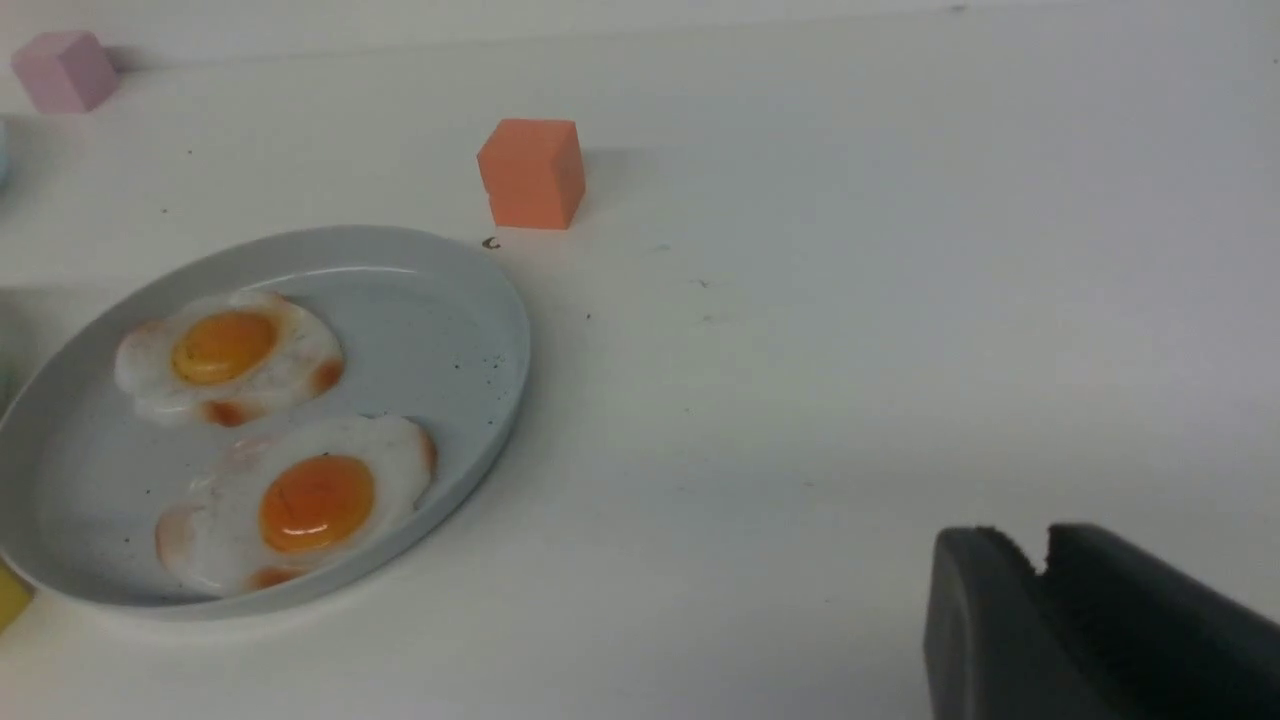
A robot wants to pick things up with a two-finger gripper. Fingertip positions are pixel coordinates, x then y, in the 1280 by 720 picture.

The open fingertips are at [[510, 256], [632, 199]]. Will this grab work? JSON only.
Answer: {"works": false, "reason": "slips"}

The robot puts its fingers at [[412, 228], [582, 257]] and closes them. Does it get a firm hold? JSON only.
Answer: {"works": false, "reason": "misses"}

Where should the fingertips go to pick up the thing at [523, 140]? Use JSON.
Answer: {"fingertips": [[480, 188], [598, 195]]}

